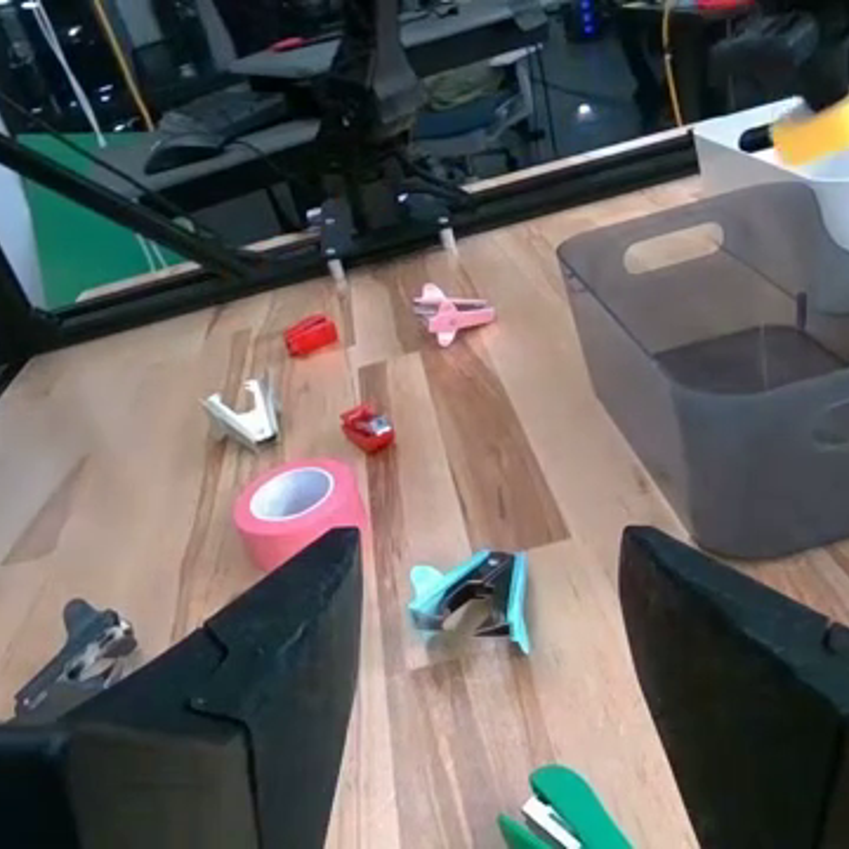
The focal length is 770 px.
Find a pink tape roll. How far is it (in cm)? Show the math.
Pixel: (303, 503)
Endpoints: (239, 532), (357, 486)
Span in pixels = sqrt((357 - 239)^2 + (532 - 486)^2) = 127 px
Physical span: about 6.0 cm
Distance = focal length * physical span / span in pixels = 770 * 6.0 / 127 = 36.4 cm
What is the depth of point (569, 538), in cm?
33.6
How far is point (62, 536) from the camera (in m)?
0.437
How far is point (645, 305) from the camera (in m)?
0.434
